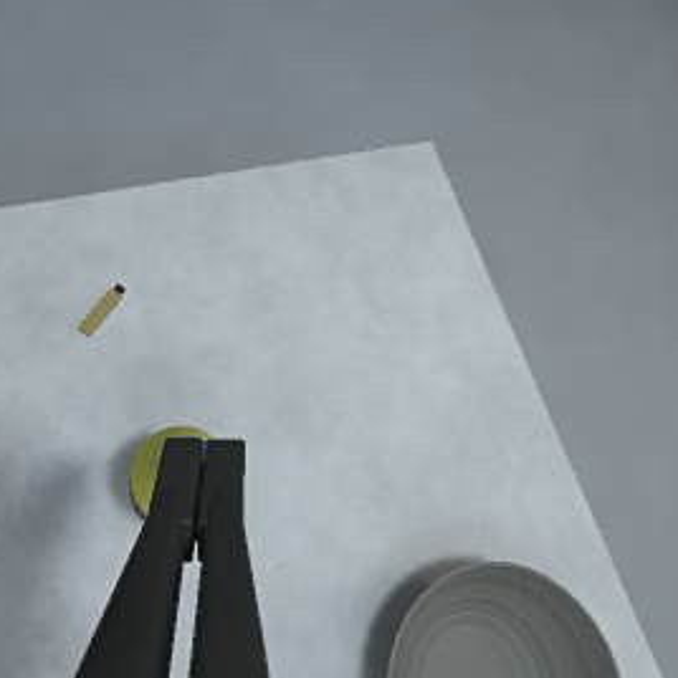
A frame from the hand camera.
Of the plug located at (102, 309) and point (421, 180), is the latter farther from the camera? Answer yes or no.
Yes

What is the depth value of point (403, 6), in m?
1.687 meters or so.

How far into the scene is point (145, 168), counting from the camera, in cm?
Its depth is about 129.4 centimeters.

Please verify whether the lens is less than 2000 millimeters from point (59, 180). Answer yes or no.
Yes

